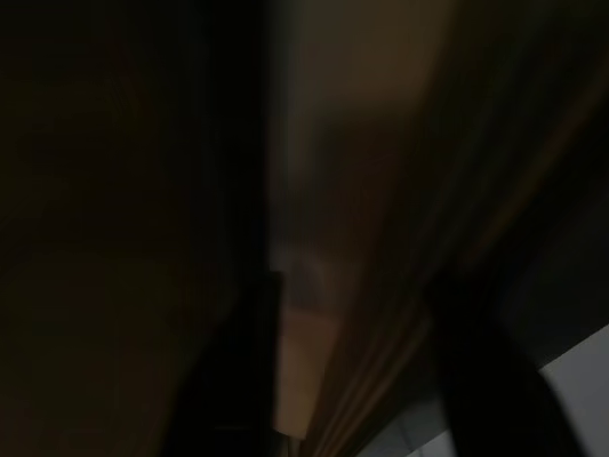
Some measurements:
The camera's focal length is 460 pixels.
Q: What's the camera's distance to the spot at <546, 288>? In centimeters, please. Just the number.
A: 8
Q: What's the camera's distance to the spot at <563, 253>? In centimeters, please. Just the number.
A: 7
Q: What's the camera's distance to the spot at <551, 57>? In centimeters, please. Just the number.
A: 7
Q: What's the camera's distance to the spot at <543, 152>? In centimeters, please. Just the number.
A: 7
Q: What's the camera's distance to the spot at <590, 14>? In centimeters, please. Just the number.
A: 6
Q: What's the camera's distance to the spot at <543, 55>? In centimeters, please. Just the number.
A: 7
